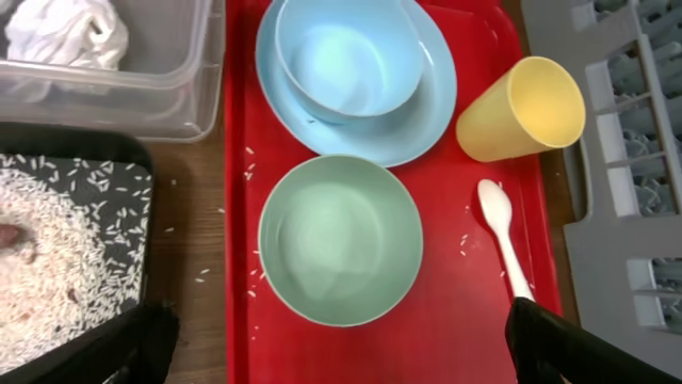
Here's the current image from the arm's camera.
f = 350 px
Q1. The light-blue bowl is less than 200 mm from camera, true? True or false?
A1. false

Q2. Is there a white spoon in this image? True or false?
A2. true

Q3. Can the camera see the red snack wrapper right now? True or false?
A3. false

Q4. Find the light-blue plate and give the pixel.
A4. column 437, row 97

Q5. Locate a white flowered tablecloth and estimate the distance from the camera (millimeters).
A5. not visible

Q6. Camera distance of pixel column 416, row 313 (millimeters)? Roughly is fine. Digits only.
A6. 294

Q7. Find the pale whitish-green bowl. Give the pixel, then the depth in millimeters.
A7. column 339, row 240, 284 mm

